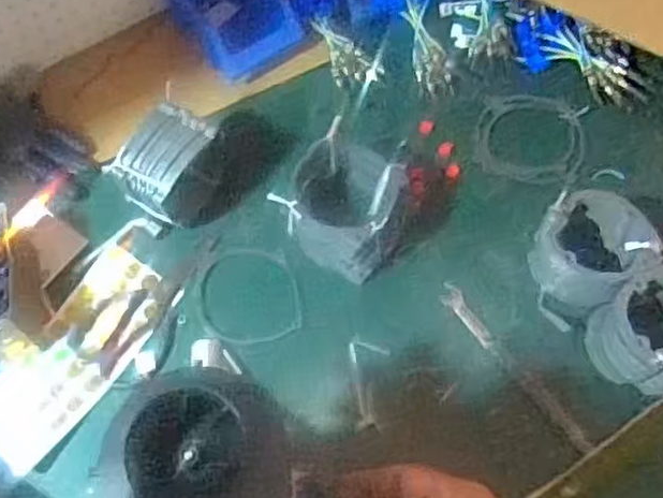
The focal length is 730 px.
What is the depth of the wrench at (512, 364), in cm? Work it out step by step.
Opposite edges: (444, 288), (591, 451)
Physical size parallel to the image plane: about 21.9 cm
Size in pixels = sqrt((591 - 444)^2 + (451 - 288)^2) = 219 px
Distance from the camera = focal length * physical size / size in pixels = 730 * 21.9 / 219 = 73.0 cm
